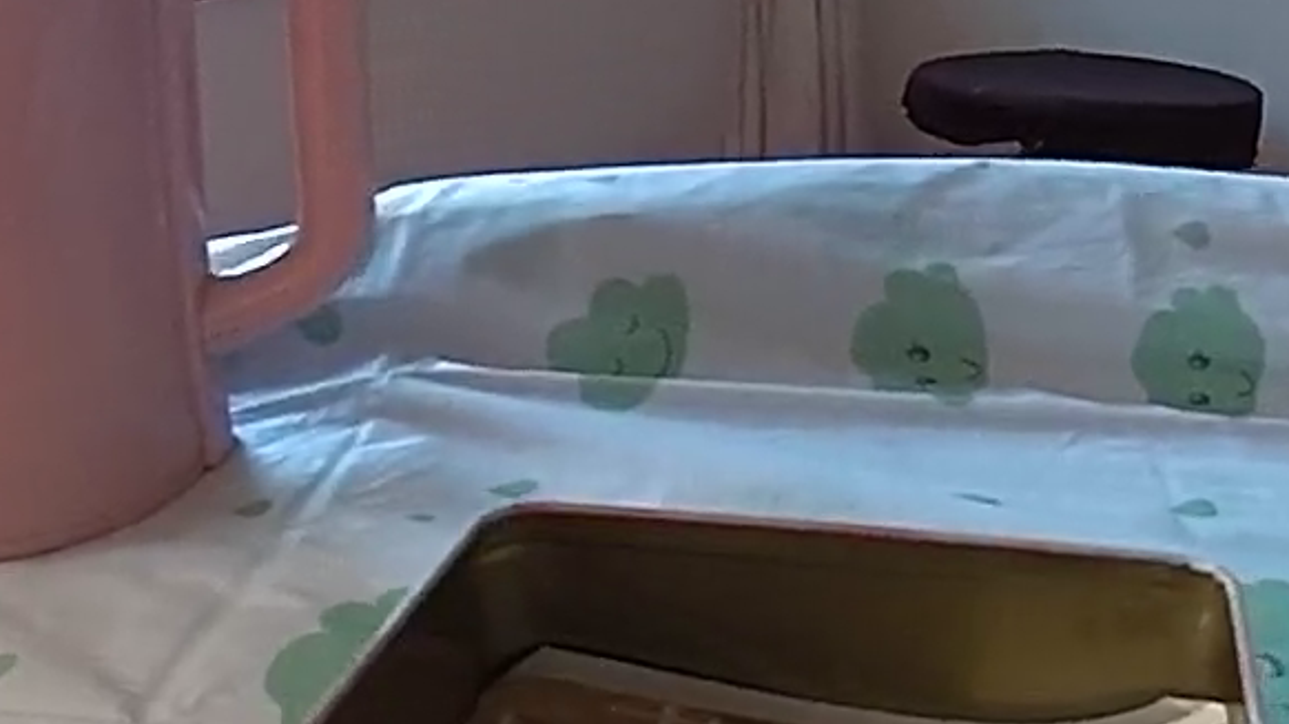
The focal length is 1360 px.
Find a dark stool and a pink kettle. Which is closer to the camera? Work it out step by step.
Dark stool: pixel (1075, 105), depth: about 200.1 cm
Pink kettle: pixel (16, 315), depth: about 31.9 cm
Compare the depths: 31.9 < 200.1
Closer to the camera: pink kettle
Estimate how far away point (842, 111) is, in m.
2.404
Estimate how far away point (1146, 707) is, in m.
0.265
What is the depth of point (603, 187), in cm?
46.2
